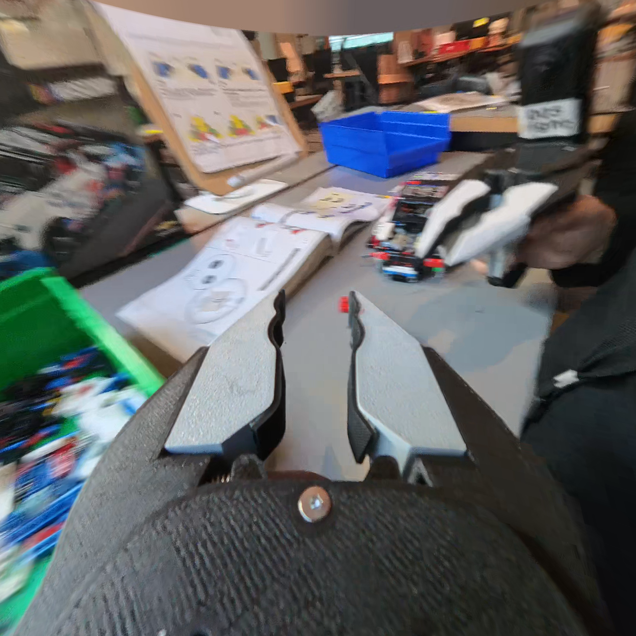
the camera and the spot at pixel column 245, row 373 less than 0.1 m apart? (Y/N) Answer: Y
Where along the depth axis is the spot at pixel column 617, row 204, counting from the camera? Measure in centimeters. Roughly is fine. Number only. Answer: 25
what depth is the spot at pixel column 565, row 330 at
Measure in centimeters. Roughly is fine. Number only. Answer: 23
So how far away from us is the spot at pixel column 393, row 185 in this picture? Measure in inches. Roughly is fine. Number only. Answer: 25
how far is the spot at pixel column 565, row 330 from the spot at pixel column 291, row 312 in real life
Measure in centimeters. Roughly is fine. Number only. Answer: 27
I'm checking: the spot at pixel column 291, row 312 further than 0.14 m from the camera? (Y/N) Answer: Y
